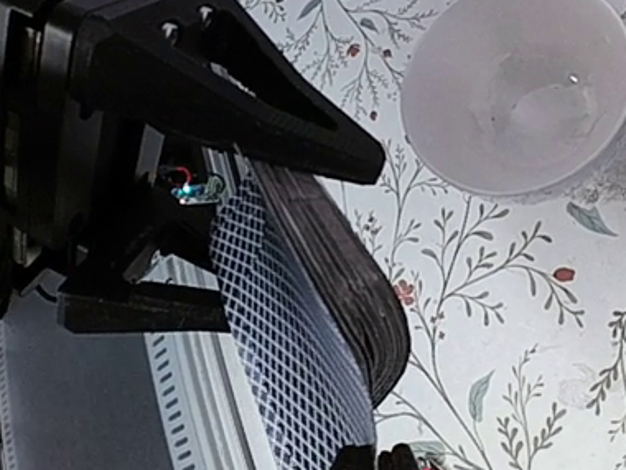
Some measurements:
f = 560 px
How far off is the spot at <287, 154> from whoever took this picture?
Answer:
13.2 cm
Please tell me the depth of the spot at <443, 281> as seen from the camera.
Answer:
31.1 cm
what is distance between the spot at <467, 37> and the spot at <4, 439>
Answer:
72.4 cm
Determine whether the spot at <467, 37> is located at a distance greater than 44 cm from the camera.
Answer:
nope
